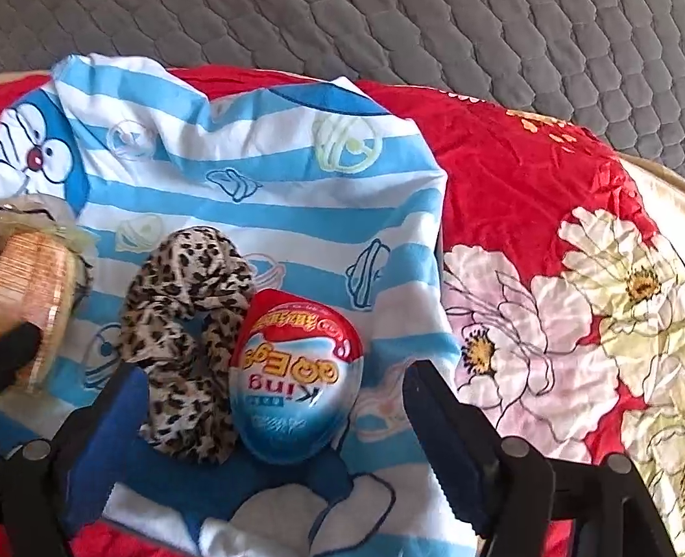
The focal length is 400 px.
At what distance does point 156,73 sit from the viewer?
0.714 ft

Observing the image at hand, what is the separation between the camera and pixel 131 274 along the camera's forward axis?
20.5 cm

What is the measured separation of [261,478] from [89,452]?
96mm

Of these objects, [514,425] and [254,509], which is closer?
[254,509]

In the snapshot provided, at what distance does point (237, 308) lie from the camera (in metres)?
0.177

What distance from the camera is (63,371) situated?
0.165 m

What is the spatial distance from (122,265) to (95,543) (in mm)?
156

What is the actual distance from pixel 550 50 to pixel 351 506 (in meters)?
0.530

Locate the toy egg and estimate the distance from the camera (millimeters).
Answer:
(294,385), 137 millimeters

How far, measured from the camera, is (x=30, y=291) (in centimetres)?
14.3

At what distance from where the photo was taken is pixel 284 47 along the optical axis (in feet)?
1.367

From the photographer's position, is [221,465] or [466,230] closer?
[221,465]

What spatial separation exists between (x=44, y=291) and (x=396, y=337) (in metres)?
0.161

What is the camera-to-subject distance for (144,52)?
412mm

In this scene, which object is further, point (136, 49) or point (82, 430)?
point (136, 49)

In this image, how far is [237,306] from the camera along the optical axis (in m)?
0.177

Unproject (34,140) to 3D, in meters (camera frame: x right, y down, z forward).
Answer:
(-0.224, -0.102, 0.217)

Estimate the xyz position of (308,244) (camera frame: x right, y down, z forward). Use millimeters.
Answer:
(-20, -20, 232)
